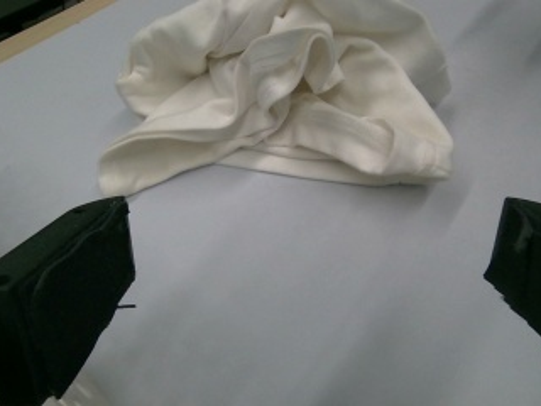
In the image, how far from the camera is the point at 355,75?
22.7 cm

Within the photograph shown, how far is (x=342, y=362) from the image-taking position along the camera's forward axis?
0.536 ft

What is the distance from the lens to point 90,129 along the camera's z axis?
285mm

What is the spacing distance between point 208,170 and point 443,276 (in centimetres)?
15.4

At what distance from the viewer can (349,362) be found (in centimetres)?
16.3

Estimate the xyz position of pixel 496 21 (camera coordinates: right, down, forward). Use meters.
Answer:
(0.199, -0.161, 0.314)

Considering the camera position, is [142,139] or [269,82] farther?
[142,139]

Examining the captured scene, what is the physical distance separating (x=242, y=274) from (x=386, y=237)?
8.0 cm

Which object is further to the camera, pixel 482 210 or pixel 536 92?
pixel 536 92

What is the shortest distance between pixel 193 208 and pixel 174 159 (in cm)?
4.0

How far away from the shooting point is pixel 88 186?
0.815 ft

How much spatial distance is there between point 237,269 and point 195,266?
0.078 ft

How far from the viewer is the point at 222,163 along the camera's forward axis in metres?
0.245

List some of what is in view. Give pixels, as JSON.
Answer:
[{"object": "crumpled white cloth", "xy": [289, 93]}]

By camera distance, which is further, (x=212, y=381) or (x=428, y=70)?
(x=428, y=70)

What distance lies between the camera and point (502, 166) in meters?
0.218

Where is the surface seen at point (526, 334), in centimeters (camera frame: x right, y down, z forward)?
(11.6, 5.9, 16.1)

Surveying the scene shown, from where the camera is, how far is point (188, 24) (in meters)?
0.226
